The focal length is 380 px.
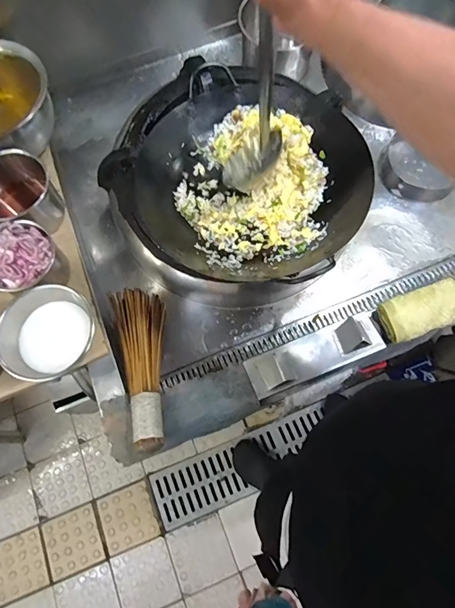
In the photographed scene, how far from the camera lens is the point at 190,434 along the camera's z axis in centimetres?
67.2

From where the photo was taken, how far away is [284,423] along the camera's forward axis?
1408 millimetres

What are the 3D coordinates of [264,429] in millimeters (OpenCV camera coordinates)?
(137, 467, 1401)

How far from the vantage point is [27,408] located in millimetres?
1383

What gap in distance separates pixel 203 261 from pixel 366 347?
336 mm

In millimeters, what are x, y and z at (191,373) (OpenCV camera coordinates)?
(-73, 139, 760)

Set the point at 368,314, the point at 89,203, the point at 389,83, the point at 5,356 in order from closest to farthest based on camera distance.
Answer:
the point at 389,83, the point at 5,356, the point at 368,314, the point at 89,203

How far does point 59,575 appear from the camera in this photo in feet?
4.094

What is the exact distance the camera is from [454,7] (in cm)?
87.9

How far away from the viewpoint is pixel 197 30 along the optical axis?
986 millimetres

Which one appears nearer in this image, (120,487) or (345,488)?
(345,488)

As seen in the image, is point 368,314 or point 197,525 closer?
point 368,314

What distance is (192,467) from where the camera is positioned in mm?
1355

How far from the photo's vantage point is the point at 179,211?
74.8 cm

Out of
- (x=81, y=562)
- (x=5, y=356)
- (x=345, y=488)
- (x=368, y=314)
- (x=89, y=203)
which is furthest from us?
(x=81, y=562)

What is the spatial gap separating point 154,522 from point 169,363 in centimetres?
83.0

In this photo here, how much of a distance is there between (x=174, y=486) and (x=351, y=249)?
1023 mm

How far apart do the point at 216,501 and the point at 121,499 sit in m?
0.334

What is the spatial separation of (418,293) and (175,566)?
1.169m

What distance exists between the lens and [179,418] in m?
0.671

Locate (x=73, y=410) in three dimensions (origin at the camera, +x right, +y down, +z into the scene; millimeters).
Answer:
(-527, 366, 1294)

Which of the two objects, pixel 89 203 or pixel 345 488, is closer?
pixel 345 488

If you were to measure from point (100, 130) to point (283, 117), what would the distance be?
473 mm
